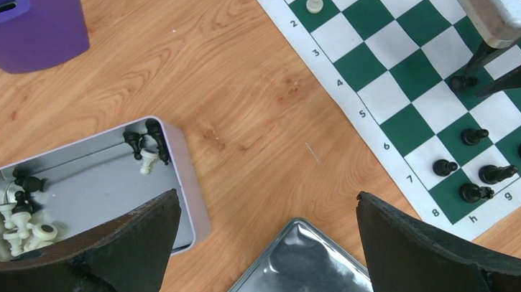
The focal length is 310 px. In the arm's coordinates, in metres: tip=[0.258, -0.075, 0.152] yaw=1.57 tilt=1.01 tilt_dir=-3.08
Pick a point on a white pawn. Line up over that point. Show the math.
White pawn: at (149, 156)
Spot straight below the gripper: (284, 198)
Offset right in the image ≈ -0.124 m
Offset up in the image ≈ 0.038 m
Image right, in the arm's axes = (cos(yaw), sin(yaw)) = (cos(1.57), sin(1.57)) = (0.001, 1.000)
Image up, in the arm's axes = (-sin(yaw), cos(yaw)) = (-1.000, 0.001)
Move = offset right × image right + offset up × image up = -0.124 × (0.001, 1.000) + 0.038 × (-1.000, 0.001) = (-0.038, -0.124) m
Goal = tip + move = (0.258, -0.075) + (-0.038, -0.124) = (0.220, -0.199) m
Length of the move = √((-0.038)² + (-0.124)²) = 0.130 m
Already lined up (within 0.02 m)? 0.130 ≥ 0.02, so no
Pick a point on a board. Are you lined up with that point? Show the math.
Board: at (389, 41)
Spot straight below the gripper: (284, 198)
Offset right in the image ≈ 0.100 m
Offset up in the image ≈ 0.149 m
Image right, in the arm's axes = (cos(yaw), sin(yaw)) = (cos(1.57), sin(1.57)) = (0.001, 1.000)
Image up, in the arm's axes = (-sin(yaw), cos(yaw)) = (-1.000, 0.001)
Move = offset right × image right + offset up × image up = 0.100 × (0.001, 1.000) + 0.149 × (-1.000, 0.001) = (-0.149, 0.100) m
Goal = tip + move = (0.258, -0.075) + (-0.149, 0.100) = (0.109, 0.025) m
Length of the move = √((-0.149)² + 0.100²) = 0.179 m
Lined up (within 0.02 m)? 0.179 ≥ 0.02, so no
